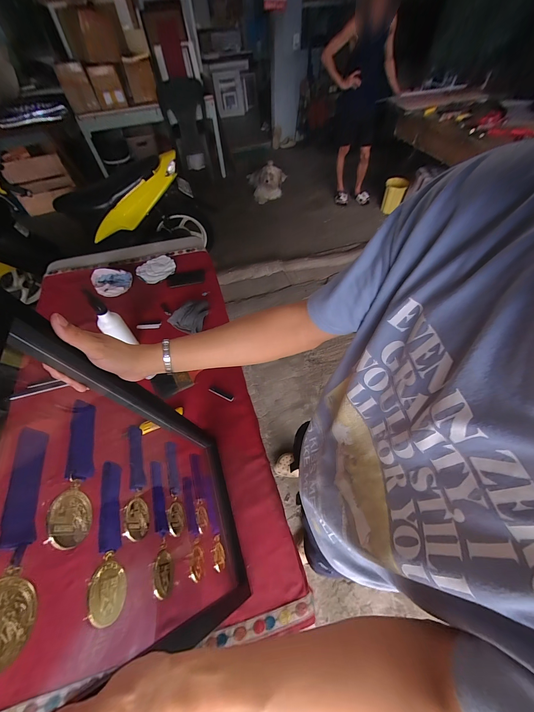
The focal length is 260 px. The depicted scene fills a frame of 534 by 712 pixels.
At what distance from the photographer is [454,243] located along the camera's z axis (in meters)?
0.221

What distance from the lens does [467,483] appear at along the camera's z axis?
220 mm

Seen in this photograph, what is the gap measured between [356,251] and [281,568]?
8.025 ft

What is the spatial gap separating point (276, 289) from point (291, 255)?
690 millimetres

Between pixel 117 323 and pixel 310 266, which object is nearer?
pixel 117 323

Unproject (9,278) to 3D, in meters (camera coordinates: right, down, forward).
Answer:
(-1.862, -0.562, 1.883)

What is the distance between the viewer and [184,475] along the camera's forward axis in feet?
2.151

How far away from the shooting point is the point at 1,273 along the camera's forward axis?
1846 mm

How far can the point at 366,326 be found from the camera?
33.5cm

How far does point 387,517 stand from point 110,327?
2.735ft

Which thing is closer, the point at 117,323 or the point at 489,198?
the point at 489,198

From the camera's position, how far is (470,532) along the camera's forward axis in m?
0.217

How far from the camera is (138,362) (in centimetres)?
36.4

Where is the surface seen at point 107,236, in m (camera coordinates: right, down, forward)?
(-1.115, -0.831, 1.815)

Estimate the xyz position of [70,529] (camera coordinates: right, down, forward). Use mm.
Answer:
(-183, 162, 242)

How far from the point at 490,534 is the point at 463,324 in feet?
0.542

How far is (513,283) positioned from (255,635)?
0.688 m

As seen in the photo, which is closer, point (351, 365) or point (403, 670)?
point (403, 670)

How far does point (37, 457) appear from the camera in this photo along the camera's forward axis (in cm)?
23.7

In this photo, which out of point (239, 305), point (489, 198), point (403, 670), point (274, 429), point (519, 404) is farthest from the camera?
point (239, 305)

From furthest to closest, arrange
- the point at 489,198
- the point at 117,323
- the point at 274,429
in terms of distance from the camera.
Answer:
1. the point at 274,429
2. the point at 117,323
3. the point at 489,198

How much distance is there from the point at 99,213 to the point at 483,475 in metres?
2.173

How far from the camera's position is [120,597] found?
257 mm
